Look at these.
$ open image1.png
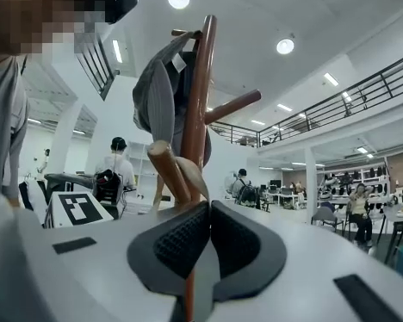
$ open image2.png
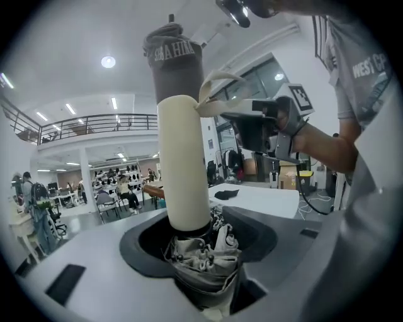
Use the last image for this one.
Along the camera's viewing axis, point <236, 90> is 3.49 meters out.
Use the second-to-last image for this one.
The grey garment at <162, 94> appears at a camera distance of 0.12 meters.
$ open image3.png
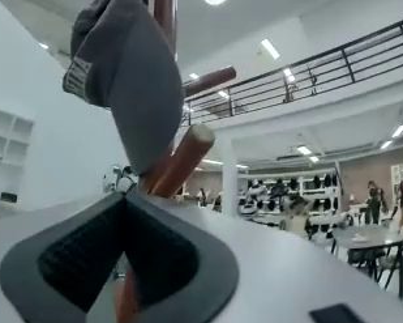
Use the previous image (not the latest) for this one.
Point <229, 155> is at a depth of 3.58 meters.
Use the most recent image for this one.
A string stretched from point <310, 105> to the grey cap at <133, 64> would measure 4.02 meters.
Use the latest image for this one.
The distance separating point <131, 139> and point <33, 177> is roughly 2.77 meters.
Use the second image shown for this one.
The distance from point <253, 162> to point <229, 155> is 1.01 meters.
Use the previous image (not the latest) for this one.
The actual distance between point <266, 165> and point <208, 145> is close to 2.88 meters.
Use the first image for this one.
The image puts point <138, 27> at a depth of 2.46 meters.
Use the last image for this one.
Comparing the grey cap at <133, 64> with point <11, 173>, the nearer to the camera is the grey cap at <133, 64>.
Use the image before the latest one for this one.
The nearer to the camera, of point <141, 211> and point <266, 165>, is point <141, 211>.
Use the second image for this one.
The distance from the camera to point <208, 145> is 4.87 meters.
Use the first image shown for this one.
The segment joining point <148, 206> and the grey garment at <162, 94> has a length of 2.53 meters.
